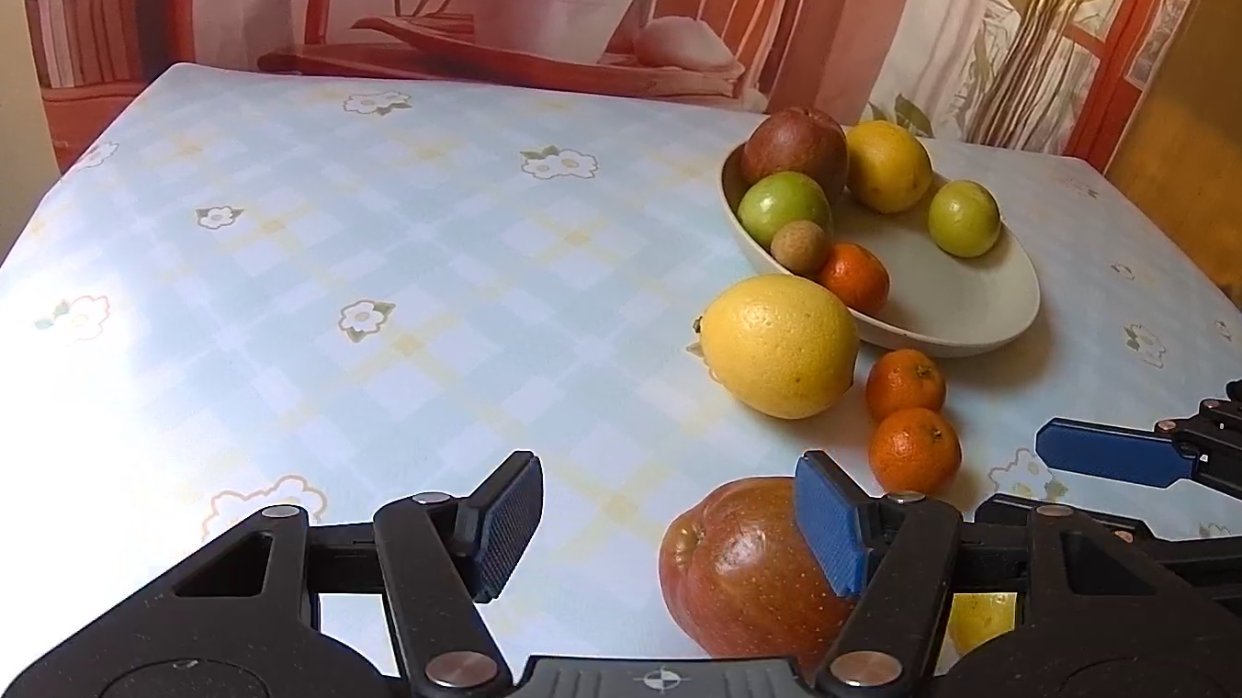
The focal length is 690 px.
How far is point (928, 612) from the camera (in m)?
0.069
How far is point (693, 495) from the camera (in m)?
0.240
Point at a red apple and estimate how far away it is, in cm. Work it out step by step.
Location: (796, 137)
Endpoints: (748, 139), (847, 160)
Size in pixels = √((847 - 748)² + (160 - 139)²) = 101 px
Actual size ≈ 5.6 cm
Distance = focal length · actual size / size in pixels = 690 · 5.6 / 101 = 38.3 cm
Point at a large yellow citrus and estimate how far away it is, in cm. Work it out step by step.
Location: (776, 340)
Endpoints: (723, 293), (842, 395)
Size in pixels = √((842 - 723)² + (395 - 293)²) = 157 px
Actual size ≈ 6.0 cm
Distance = focal length · actual size / size in pixels = 690 · 6.0 / 157 = 26.4 cm
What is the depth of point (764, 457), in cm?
25.9
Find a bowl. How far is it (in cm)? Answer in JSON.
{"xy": [950, 307], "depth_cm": 35.8}
